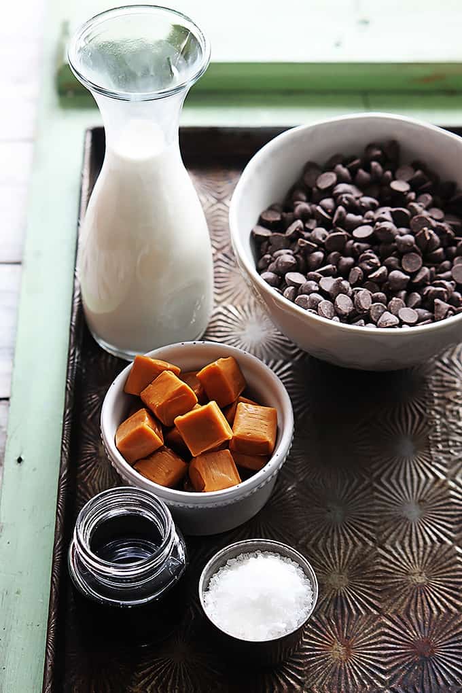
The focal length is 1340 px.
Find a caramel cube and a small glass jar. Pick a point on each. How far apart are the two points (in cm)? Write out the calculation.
Caramel cube: at (138, 436), depth ≈ 61.6 cm
Small glass jar: at (128, 561), depth ≈ 61.1 cm
Offset across the image ≈ 5.7 cm
Depth offset = 61.6 - 61.1 = 0.5 cm
Straight-line distance = √(offset across the image² + depth offset²) = √(5.7² + 0.5²) = 5.7 cm
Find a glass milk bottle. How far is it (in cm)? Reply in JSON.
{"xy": [143, 183], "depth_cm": 63.8}
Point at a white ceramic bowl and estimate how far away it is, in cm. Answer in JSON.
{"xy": [217, 501], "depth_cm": 60.4}
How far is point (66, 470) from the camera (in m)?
0.654
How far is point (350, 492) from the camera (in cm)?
65.4
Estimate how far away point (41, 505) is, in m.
0.667
